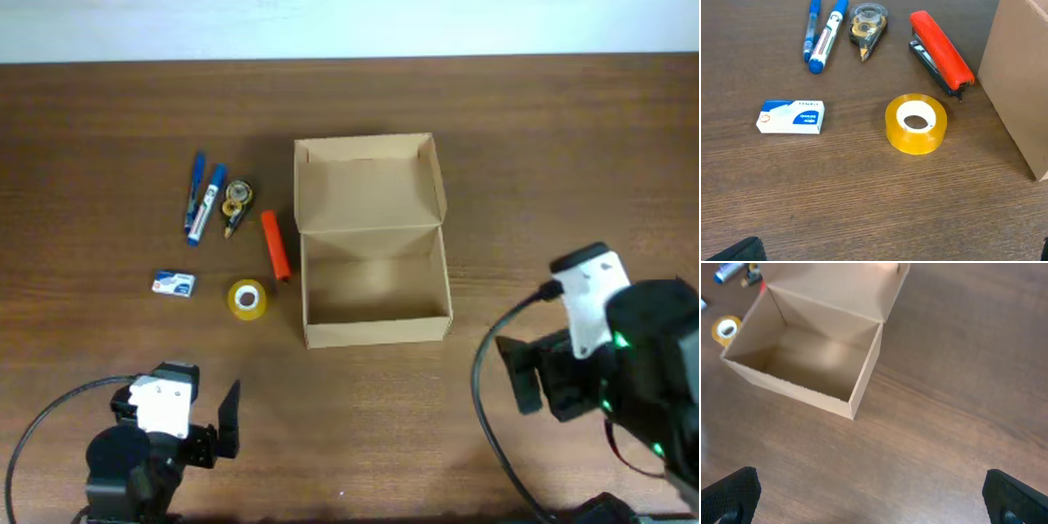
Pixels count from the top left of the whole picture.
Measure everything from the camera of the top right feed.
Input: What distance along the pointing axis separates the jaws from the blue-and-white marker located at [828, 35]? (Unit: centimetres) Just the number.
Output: 26.6
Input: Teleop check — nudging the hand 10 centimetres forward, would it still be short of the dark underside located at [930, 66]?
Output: yes
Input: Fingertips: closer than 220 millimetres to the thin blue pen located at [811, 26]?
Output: no
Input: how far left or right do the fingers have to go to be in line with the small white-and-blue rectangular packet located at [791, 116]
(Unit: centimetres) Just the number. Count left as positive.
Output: +10.0
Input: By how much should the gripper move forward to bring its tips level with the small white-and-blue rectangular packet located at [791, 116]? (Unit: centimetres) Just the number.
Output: 16.0
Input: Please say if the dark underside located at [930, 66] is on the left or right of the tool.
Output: right
